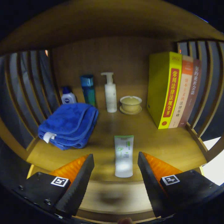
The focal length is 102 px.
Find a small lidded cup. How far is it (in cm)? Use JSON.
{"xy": [130, 104], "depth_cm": 38.4}
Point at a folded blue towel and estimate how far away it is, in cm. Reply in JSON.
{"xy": [69, 124], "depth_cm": 27.1}
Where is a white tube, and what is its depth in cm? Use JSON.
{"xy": [123, 155], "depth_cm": 22.6}
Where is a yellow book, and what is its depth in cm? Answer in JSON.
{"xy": [164, 88], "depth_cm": 25.2}
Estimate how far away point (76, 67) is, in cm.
37.4
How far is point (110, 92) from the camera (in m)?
0.408
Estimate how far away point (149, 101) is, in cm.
41.1
